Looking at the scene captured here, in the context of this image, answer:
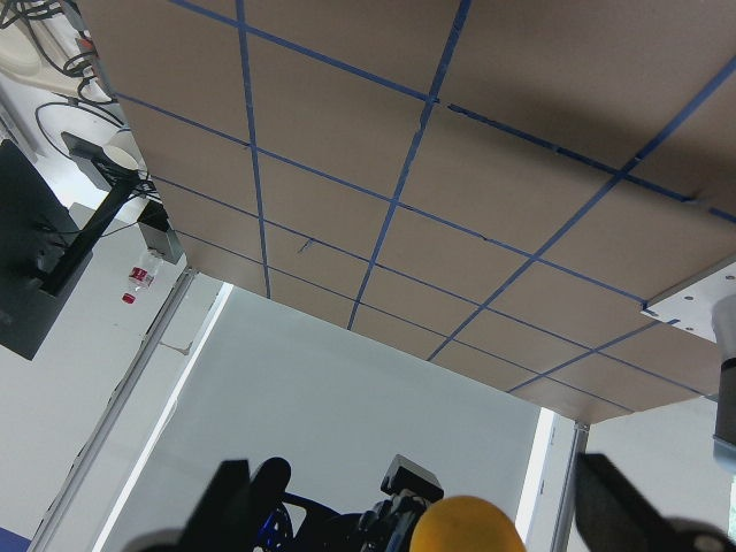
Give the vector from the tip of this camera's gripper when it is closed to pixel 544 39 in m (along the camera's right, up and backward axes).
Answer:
(0.150, 0.281, -0.344)

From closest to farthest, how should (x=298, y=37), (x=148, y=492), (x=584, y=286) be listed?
(x=298, y=37), (x=584, y=286), (x=148, y=492)

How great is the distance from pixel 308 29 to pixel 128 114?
439 mm

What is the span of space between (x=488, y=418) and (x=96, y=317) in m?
1.861

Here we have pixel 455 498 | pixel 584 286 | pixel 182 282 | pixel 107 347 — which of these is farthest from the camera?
pixel 107 347

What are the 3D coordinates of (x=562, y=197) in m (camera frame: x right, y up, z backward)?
(0.246, 0.098, -0.695)

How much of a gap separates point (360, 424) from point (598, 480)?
2255mm

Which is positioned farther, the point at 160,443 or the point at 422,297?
the point at 160,443

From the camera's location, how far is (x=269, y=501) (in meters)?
0.345

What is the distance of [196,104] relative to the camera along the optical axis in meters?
0.785

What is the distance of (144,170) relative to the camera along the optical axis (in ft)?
3.563

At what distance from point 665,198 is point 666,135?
106 millimetres

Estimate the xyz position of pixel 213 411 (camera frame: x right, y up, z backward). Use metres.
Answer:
(-0.701, -0.603, -2.309)

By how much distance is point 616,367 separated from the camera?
1.104m

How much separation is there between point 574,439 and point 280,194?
114.1 cm

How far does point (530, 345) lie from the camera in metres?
1.161

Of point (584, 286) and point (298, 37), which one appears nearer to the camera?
point (298, 37)

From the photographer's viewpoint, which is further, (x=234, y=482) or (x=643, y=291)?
(x=643, y=291)

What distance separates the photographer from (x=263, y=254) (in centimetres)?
121.4

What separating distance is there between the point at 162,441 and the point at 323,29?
2.132 meters

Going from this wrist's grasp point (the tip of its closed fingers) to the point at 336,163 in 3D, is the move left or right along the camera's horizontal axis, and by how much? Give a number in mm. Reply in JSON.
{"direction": "left", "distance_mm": 69}

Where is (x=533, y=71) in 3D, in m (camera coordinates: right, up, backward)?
(0.161, 0.204, -0.539)

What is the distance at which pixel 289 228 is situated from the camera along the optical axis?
3.446 ft

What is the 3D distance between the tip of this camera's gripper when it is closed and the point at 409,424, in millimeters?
2231

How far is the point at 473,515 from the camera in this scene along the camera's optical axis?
167 mm

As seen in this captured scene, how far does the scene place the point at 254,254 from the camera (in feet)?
4.044

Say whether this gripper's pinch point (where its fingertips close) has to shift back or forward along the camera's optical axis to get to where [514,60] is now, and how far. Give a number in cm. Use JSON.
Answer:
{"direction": "forward", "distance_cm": 37.5}
